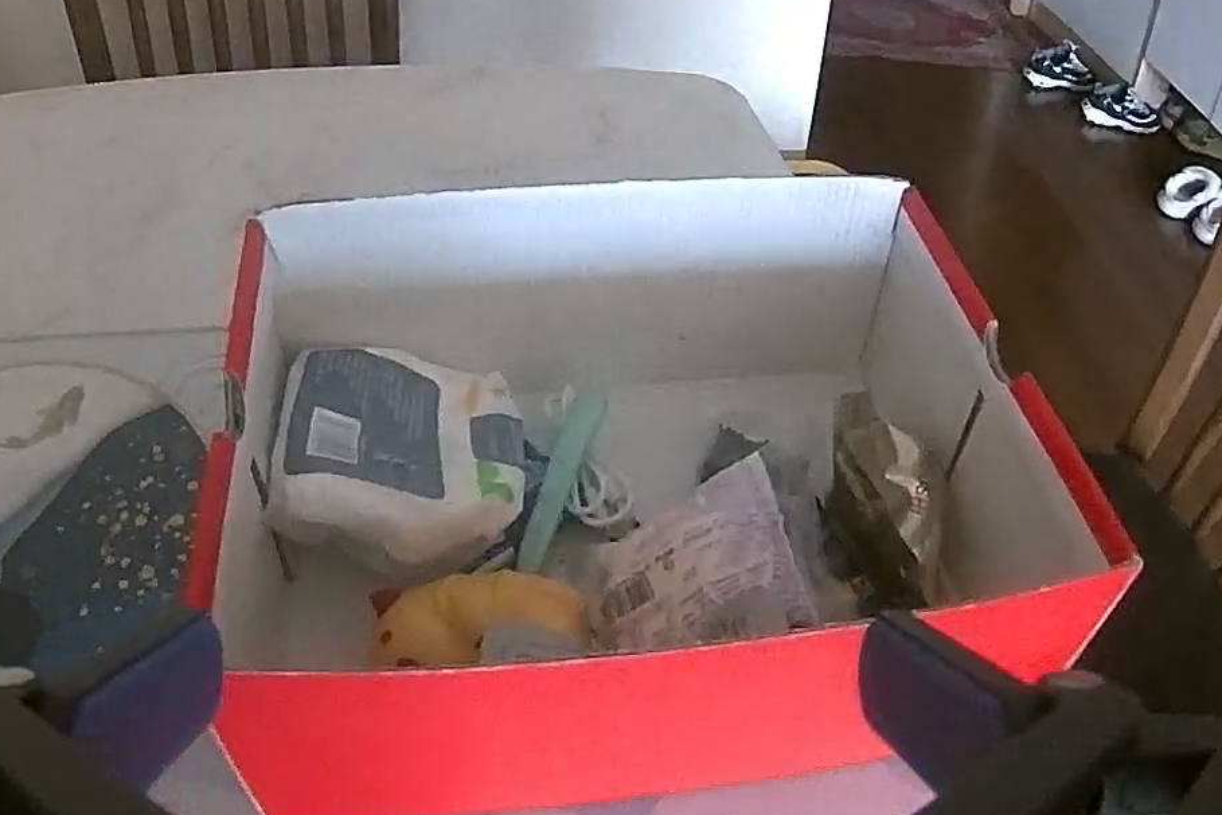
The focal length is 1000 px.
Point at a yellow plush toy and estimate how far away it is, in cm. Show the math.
Pixel: (436, 623)
Edge pixels: (380, 627), (585, 608)
Span in the image = sqrt((585 - 380)^2 + (627 - 608)^2) = 206 px
True span ≈ 6.8 cm
Depth = focal length * true span / span in the image = 1000 * 6.8 / 206 = 33.0 cm
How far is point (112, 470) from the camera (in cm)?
41.7
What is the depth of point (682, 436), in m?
0.43
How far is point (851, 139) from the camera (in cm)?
209.3
